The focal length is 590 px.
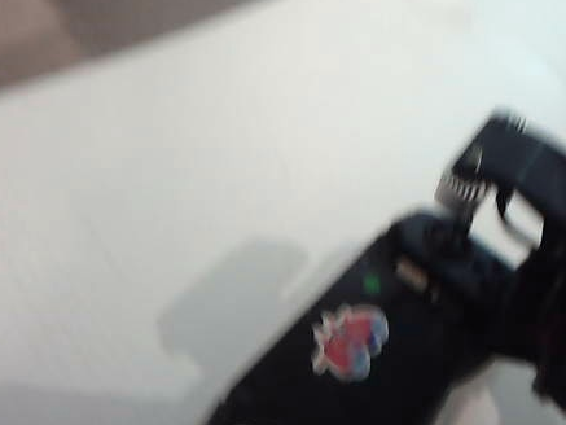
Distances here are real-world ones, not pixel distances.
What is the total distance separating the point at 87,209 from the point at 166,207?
0.044 metres

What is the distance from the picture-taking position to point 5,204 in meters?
0.324

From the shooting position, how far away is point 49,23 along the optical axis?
1376mm

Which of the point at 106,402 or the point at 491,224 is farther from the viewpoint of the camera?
the point at 491,224

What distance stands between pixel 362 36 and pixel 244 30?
104 millimetres

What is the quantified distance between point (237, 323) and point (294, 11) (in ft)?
0.913

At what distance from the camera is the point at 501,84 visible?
20.33 inches

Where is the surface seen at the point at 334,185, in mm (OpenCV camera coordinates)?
(35, -18, 401)

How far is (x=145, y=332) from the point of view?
31.0 centimetres

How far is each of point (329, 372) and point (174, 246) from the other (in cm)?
11.5

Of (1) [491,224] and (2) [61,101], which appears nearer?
(2) [61,101]

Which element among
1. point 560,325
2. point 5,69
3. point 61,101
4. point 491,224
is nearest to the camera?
point 560,325

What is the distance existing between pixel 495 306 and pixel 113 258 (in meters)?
0.217

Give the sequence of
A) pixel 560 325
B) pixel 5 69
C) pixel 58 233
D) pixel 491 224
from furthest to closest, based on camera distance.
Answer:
pixel 5 69, pixel 491 224, pixel 58 233, pixel 560 325

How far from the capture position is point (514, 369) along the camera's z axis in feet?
1.199

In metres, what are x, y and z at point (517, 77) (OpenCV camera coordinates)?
(0.213, -0.123, 0.529)

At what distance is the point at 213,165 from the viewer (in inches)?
14.94

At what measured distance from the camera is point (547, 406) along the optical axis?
358 millimetres

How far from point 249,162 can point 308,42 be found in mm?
137

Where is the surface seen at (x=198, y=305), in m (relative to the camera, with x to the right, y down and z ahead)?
(-0.047, 0.051, 0.327)

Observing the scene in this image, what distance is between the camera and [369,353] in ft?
1.007

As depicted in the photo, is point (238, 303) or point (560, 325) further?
point (238, 303)

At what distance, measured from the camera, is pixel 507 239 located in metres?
0.421
